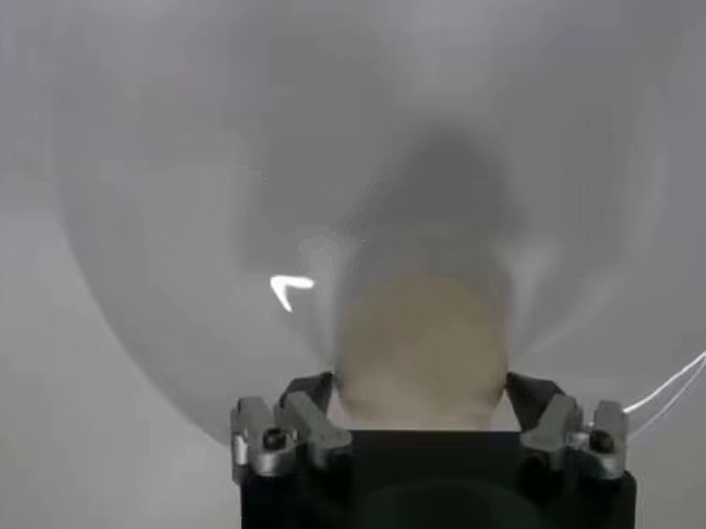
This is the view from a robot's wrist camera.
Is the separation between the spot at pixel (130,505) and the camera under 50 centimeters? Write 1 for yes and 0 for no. 1
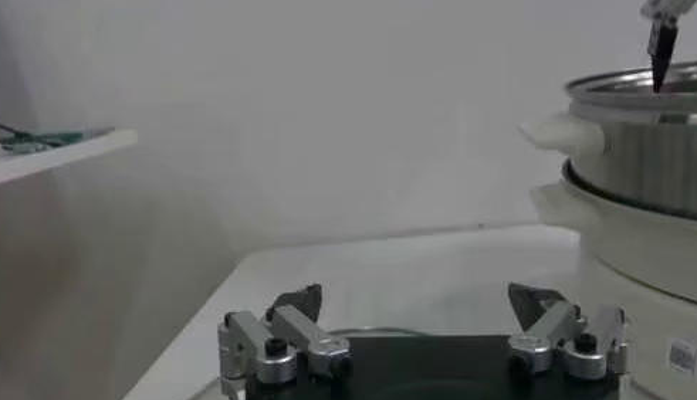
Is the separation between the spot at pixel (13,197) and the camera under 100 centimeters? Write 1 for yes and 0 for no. 1
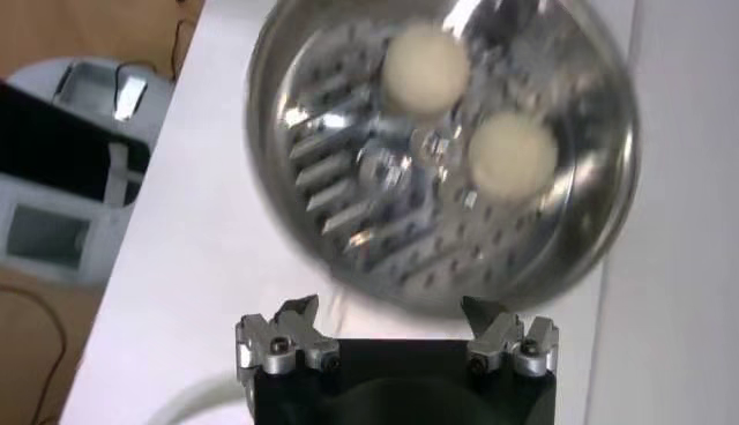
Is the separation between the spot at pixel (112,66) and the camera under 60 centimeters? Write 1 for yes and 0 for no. 0
